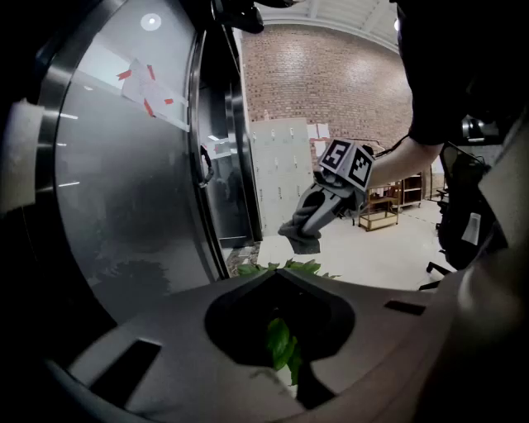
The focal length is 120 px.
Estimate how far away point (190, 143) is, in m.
0.602
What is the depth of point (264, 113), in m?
1.602
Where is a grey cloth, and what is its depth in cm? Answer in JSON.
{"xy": [303, 244], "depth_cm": 23.8}
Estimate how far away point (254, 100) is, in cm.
152.9
